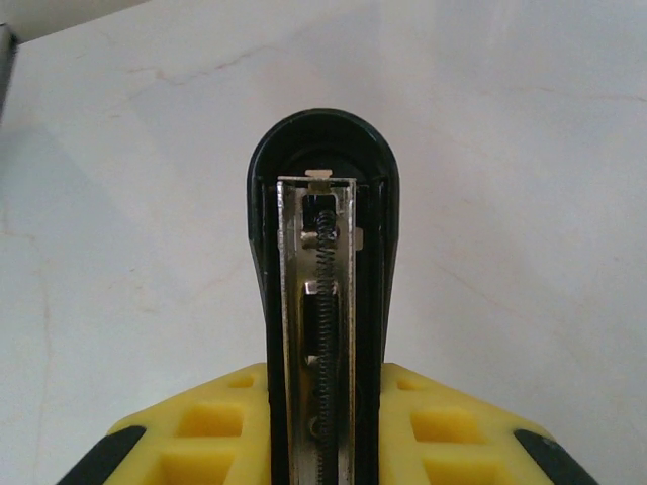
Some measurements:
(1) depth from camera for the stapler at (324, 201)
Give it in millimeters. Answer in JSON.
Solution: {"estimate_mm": 68}
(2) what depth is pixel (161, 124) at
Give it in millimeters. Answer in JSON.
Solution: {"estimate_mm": 296}
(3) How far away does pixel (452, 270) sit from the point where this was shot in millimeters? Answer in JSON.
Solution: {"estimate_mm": 185}
